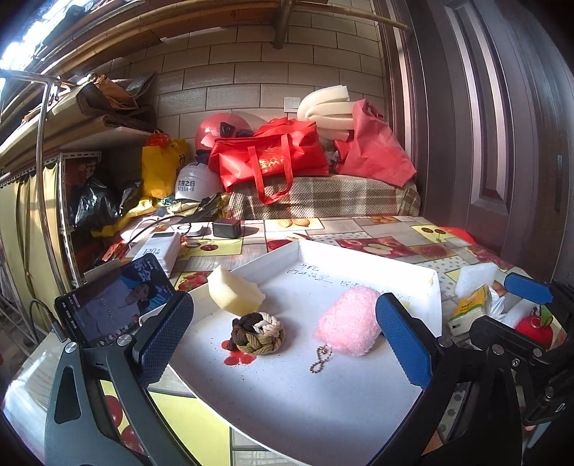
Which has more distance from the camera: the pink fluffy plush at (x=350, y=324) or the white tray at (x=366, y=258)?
Farther: the white tray

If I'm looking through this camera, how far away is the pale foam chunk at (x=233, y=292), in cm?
Around 22.4 cm.

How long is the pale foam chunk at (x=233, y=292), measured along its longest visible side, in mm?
65 mm.

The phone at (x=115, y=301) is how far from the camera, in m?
The phone at (x=115, y=301) sits about 0.187 m away.

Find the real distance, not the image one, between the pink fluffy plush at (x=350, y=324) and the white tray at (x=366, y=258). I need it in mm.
~148 mm

